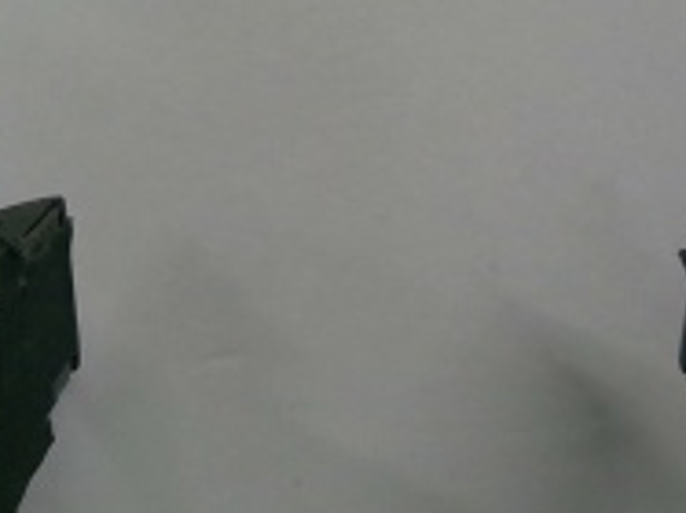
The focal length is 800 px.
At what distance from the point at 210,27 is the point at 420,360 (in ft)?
0.223

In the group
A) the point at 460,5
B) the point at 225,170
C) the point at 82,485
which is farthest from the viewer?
the point at 460,5

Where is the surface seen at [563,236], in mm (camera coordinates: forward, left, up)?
(129, -35, 3)

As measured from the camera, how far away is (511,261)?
0.414 feet

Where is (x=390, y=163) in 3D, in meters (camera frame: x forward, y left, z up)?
(0.131, -0.008, 0.015)

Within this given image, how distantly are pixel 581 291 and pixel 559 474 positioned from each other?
0.028m

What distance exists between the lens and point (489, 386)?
11.8 centimetres

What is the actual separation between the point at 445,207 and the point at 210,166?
0.125ft

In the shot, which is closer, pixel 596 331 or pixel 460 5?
pixel 596 331

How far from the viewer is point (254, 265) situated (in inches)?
4.73

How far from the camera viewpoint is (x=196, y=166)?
12.6cm

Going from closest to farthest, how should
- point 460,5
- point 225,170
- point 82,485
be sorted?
point 82,485, point 225,170, point 460,5

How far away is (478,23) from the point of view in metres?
0.145

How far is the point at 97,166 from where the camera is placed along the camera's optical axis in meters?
0.123

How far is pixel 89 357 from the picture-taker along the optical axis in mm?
112

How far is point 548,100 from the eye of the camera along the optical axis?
0.140 metres

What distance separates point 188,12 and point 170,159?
1.20 inches

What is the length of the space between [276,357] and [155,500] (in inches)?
0.98

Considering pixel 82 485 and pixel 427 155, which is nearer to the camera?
pixel 82 485

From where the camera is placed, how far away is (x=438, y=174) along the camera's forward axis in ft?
0.430

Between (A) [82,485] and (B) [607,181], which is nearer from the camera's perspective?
(A) [82,485]

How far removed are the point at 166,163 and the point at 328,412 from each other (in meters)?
0.046

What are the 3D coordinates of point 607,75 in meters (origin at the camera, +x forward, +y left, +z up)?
(0.144, -0.048, 0.033)
